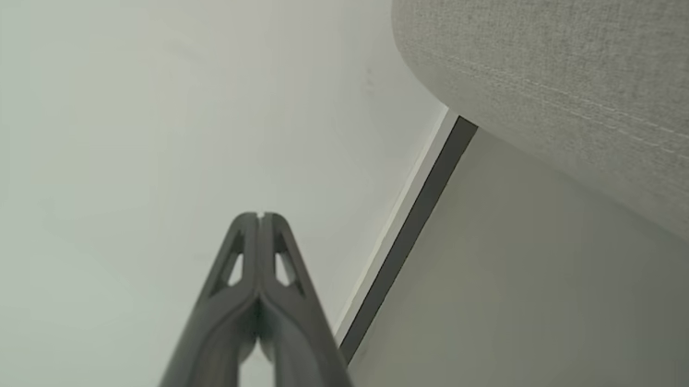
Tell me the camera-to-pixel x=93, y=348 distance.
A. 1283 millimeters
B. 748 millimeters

B

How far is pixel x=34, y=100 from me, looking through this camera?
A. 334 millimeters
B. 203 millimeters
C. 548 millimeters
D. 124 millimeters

C

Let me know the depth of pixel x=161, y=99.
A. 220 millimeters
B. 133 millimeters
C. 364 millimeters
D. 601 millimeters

D

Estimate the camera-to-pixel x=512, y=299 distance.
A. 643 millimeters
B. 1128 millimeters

A

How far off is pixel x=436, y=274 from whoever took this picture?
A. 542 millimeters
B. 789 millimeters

B

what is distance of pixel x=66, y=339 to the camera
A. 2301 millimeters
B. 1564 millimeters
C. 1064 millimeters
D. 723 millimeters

D

